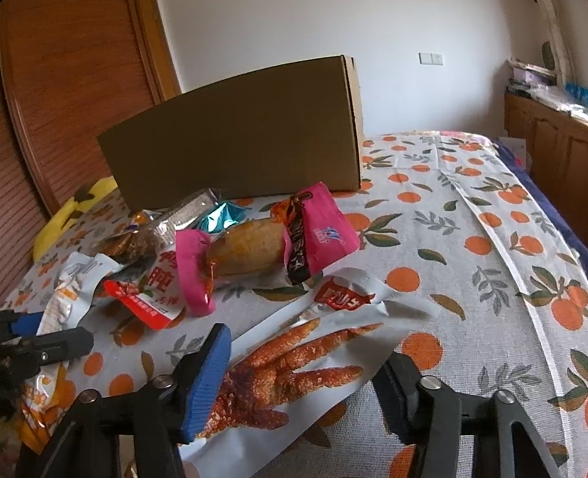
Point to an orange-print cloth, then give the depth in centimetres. (501,250), 14.7 cm
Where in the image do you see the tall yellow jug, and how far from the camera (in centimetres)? no tall yellow jug in this image
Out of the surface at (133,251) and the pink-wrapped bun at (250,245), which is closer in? pink-wrapped bun at (250,245)
